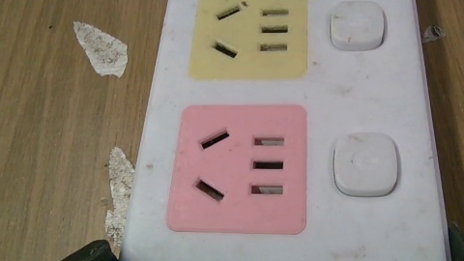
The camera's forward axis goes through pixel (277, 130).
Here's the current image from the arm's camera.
> Report x, y, z in metres for the rounded-square white button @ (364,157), relative to the camera, with axes x right, y down, z forward.
[0.021, 0.007, 0.092]
> What is the camera-relative position of the socket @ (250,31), in metres, with the axes x right, y down, z forward?
[-0.008, -0.029, 0.111]
> Please state where the pink outlet square is relative to the camera as three numbers (x, y, z) in metres, using axes x right, y down, z forward.
[-0.009, 0.008, 0.095]
